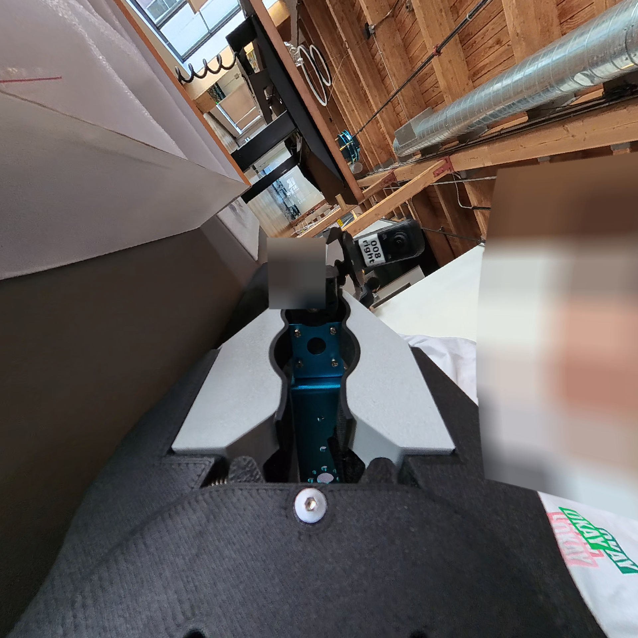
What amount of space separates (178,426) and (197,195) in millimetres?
197

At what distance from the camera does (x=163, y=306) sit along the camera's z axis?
0.20 m

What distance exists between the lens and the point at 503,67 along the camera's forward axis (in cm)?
288.1

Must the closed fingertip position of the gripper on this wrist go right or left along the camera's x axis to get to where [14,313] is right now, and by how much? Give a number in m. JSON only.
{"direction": "left", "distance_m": 0.125}

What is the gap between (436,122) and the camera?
3.27 metres

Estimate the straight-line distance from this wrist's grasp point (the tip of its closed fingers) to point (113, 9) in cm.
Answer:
36.1

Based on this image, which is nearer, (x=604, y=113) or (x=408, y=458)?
(x=408, y=458)

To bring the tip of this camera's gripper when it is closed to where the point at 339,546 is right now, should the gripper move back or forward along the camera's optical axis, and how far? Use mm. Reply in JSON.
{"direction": "back", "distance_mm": 108}

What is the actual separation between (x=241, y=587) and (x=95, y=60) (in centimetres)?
26.5

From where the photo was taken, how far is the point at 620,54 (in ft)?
4.82

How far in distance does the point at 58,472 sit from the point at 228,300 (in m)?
0.22

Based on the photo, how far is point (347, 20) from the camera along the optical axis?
476.0 cm

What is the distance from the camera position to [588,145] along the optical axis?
6.581 ft

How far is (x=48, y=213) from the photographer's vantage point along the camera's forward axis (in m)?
0.10

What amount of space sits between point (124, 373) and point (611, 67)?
273.3cm

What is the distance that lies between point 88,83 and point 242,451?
0.767 feet

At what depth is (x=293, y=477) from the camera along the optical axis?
0.18m

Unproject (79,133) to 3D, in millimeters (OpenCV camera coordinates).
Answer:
(-65, -51, 73)

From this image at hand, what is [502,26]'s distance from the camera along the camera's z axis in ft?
8.73

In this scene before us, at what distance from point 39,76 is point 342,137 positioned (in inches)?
43.35

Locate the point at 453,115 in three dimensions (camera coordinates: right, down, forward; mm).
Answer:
(1479, -2236, 2945)

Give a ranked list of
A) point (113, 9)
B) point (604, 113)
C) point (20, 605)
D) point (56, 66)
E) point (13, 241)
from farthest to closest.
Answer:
point (604, 113)
point (113, 9)
point (56, 66)
point (13, 241)
point (20, 605)

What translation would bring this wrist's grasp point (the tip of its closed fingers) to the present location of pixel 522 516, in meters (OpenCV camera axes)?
(0.040, 0.053, -0.101)

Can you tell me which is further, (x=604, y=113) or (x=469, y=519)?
(x=604, y=113)

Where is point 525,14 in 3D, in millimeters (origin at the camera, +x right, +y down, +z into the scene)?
(1696, -2502, 2202)

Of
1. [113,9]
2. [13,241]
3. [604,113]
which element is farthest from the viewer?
[604,113]

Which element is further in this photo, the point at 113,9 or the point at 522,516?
the point at 113,9
